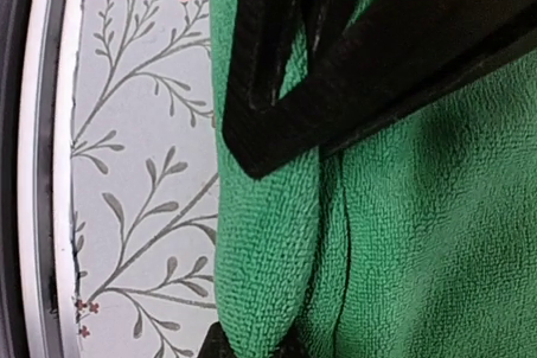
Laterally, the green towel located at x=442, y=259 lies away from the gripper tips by 5 cm right.
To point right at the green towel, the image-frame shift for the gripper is up.
